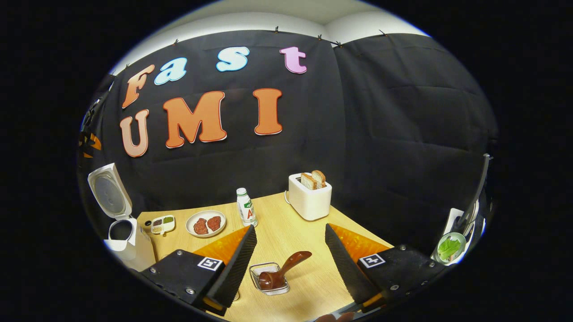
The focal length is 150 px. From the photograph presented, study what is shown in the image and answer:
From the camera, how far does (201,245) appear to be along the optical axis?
0.40m

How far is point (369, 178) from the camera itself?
2.666ft

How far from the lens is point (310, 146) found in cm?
92.0

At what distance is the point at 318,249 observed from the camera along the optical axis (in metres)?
0.39

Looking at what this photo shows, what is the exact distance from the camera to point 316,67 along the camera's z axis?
765 mm

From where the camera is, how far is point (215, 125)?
0.68 meters

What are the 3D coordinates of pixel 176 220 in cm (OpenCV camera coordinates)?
(-59.0, 34.0, 53.2)

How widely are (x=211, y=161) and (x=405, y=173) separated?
1.09 meters

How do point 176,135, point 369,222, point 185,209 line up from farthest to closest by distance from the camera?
1. point 369,222
2. point 185,209
3. point 176,135

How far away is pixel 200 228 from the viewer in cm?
48.8

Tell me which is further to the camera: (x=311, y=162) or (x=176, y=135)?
(x=311, y=162)

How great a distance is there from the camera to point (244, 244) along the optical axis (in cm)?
10.2

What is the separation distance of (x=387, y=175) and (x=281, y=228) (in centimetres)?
67.6

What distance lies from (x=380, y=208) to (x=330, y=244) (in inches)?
34.15

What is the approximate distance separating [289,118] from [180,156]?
2.295ft

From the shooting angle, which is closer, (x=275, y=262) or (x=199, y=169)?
(x=275, y=262)

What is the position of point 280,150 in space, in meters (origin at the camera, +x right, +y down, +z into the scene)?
(-0.037, -0.100, 0.861)
